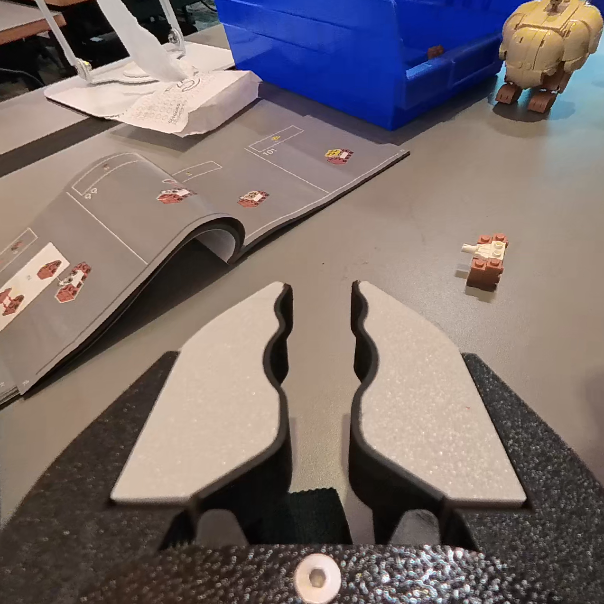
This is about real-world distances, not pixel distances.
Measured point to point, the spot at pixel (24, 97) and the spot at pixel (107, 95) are 12.0cm apart.
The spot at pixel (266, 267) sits 25.9cm from the camera.
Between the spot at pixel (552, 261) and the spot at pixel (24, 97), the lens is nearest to the spot at pixel (552, 261).
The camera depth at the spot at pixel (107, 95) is 48.4cm.
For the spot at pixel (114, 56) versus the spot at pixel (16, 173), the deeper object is the spot at pixel (114, 56).
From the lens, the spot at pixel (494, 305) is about 21.8cm away.
